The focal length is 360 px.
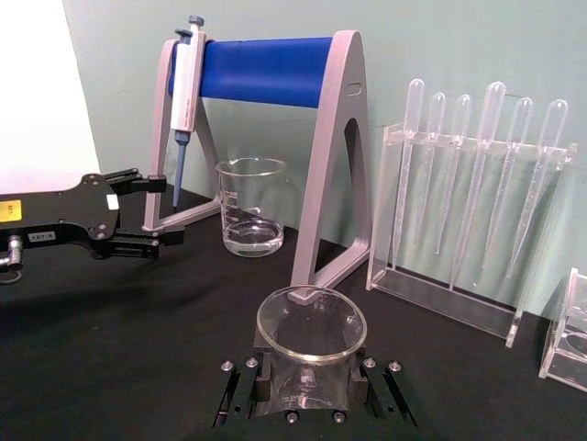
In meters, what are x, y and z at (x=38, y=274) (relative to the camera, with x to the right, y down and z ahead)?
(-0.315, 0.066, 0.445)

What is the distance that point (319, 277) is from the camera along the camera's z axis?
420mm

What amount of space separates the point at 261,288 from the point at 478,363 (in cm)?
23.1

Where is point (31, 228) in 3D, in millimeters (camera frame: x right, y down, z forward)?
(-202, 6, 278)

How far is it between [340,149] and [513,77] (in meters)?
0.197

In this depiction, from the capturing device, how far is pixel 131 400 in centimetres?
28.2

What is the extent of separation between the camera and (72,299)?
1.305 feet

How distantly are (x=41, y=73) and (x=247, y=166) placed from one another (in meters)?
0.662

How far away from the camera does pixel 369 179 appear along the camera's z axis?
17.04 inches

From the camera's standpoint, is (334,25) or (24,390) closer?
(24,390)

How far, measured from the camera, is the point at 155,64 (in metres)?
0.679

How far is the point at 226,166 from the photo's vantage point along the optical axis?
49.9 centimetres

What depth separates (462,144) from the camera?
326mm

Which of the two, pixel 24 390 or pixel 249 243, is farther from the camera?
pixel 249 243

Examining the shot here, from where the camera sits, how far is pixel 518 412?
0.902 feet

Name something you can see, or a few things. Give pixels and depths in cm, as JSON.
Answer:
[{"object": "pipette", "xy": [184, 77], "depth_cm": 44.1}]

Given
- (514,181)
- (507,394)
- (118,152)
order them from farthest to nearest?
(118,152), (514,181), (507,394)

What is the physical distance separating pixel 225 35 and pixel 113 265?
0.371m
